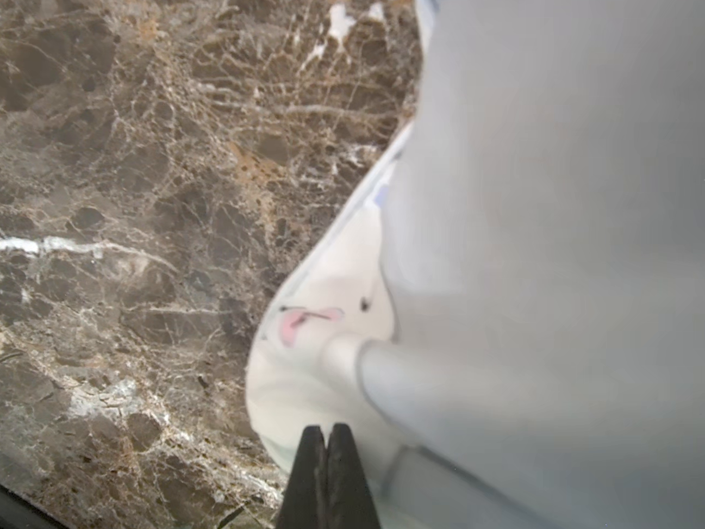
How far away does the dark marble tabletop located at [88, 139] sit from the point where this was shot (cm)?
13.6 centimetres, roughly.
Tell me how far it is between point [291, 38] and the dark marble tabletop located at [88, 139]. I need it in cm.
About 9.1 centimetres apart.
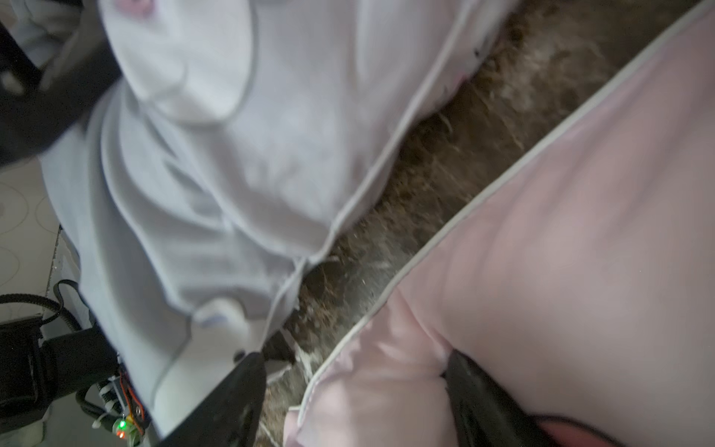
How far away does point [190, 42] sit from the point where this was shot (cm)?
7.2 centimetres, roughly.
Tell me how far it is between point [190, 42] and the grey pillowcase located at [232, 155]. I need it in cm.
About 3.1 centimetres apart.
